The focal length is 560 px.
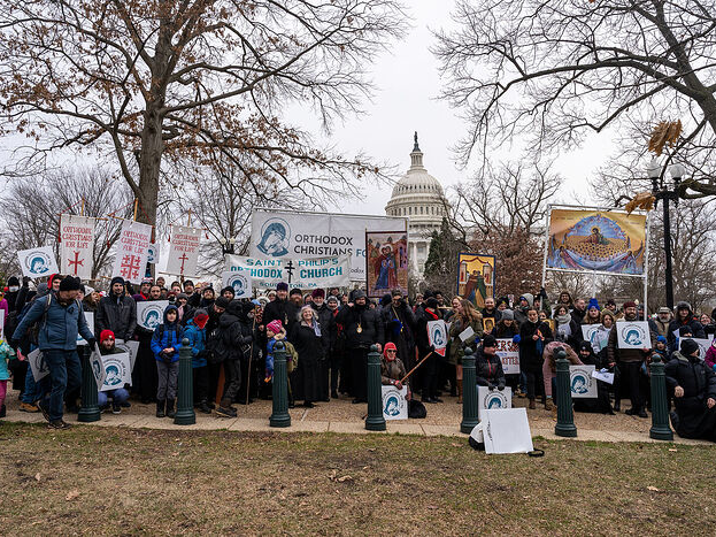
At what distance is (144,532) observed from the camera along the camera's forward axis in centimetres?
452

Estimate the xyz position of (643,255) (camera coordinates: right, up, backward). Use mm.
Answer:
(7340, 324, -14321)

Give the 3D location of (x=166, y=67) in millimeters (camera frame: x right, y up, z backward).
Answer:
(-5763, 6039, -16781)

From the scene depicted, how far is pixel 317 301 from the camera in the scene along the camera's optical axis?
10.7 m

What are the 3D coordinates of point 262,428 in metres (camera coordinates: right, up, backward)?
(-1.39, -2.33, -8.12)

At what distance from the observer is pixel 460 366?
10786 millimetres

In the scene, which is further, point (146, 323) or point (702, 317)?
point (702, 317)

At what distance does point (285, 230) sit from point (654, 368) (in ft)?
27.2

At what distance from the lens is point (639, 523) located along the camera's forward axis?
496 cm

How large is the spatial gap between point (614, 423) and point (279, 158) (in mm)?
13268

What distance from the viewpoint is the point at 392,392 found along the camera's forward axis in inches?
342

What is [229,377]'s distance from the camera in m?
9.30

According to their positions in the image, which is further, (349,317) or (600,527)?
(349,317)

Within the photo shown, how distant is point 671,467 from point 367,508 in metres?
4.08

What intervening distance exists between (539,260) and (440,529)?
1514 inches

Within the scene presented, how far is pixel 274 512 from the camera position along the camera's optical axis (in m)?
4.96

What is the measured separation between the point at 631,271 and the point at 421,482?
10.9m

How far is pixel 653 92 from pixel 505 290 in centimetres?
2885

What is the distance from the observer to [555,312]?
1119 cm

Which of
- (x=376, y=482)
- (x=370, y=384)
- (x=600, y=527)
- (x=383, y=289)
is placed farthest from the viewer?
(x=383, y=289)

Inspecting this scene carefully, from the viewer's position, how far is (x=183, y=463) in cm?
628

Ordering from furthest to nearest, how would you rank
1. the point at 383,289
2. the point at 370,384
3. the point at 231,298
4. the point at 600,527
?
the point at 383,289, the point at 231,298, the point at 370,384, the point at 600,527

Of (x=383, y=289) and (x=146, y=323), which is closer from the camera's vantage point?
(x=146, y=323)
